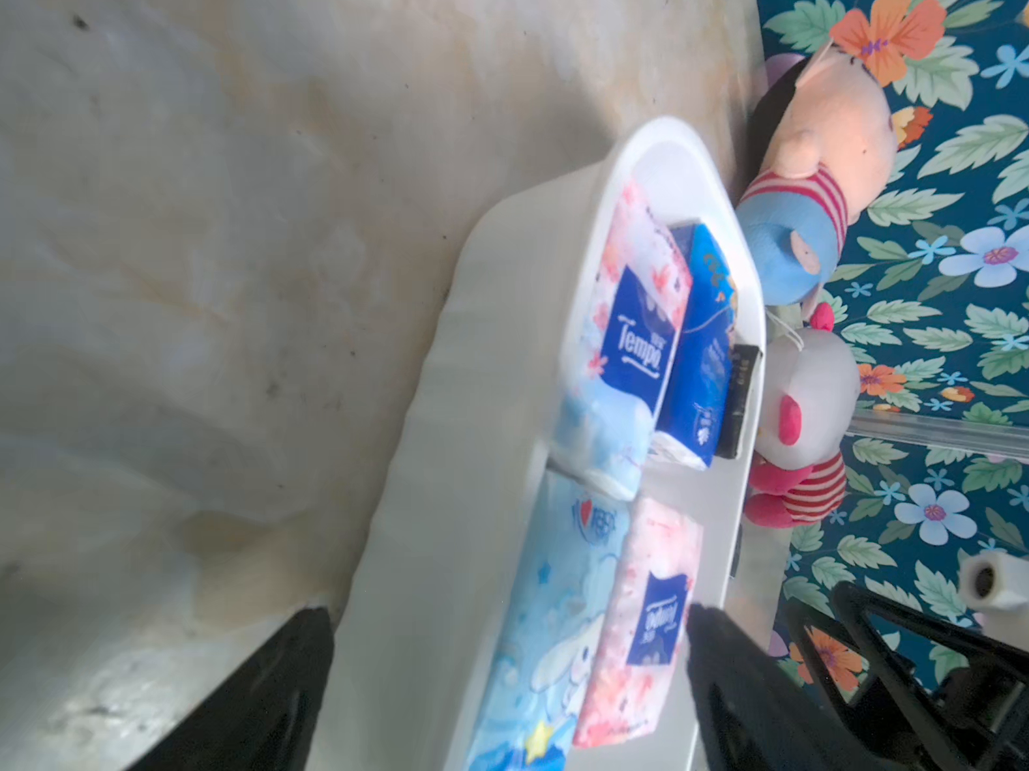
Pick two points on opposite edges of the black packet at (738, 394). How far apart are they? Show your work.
Actual size ≈ 4.5 cm
Edge pixels: (729, 458), (746, 344)
Apparent size = √((746 - 729)² + (458 - 344)²) = 115 px
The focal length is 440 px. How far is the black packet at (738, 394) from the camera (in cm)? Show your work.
Depth = focal length × actual size / apparent size = 440 × 4.5 / 115 = 17.2 cm
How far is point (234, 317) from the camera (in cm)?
10.3
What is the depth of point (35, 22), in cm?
7.6
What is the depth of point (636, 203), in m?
0.112
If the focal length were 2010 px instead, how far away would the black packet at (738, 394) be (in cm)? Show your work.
Depth = focal length × actual size / apparent size = 2010 × 4.5 / 115 = 78.7 cm
